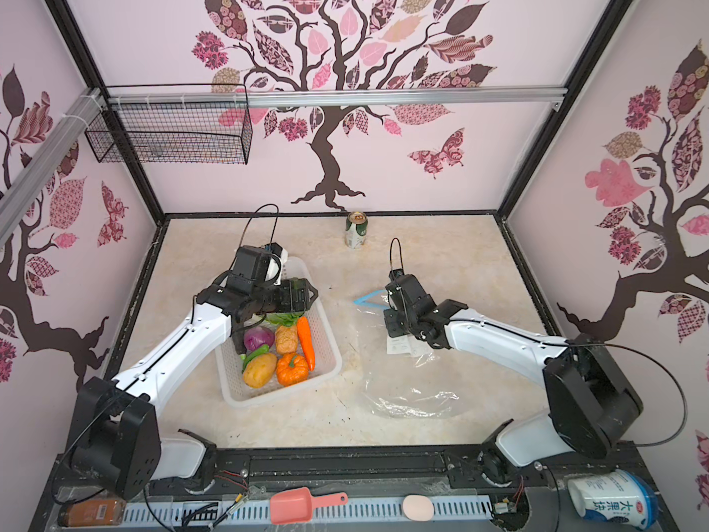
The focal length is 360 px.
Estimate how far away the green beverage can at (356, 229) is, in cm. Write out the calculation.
True size ≈ 12.3 cm
Edge pixels: (353, 248), (359, 210)
Size in pixels = sqrt((359 - 353)^2 + (248 - 210)^2) = 38 px
Depth = focal length * true size / size in pixels = 360 * 12.3 / 38 = 116.5 cm
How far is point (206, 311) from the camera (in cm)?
57.1
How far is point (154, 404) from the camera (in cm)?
44.1
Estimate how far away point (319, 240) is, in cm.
117.9
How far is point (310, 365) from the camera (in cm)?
88.8
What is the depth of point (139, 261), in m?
1.175
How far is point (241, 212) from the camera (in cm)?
128.9
